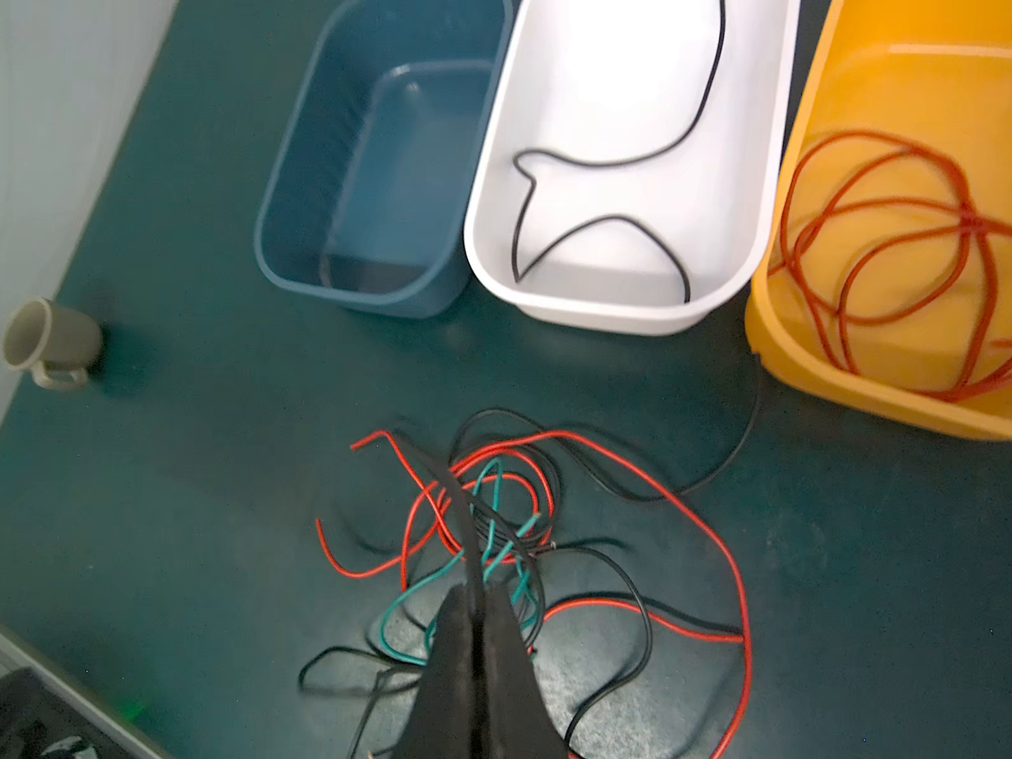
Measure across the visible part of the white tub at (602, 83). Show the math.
Actual span ≈ 16.5 cm
Opposite edges: (486, 137), (777, 174)
Span in the image = √((777 - 486)² + (174 - 137)²) = 293 px
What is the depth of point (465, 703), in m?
0.06
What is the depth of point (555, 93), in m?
0.34
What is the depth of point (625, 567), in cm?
25.6
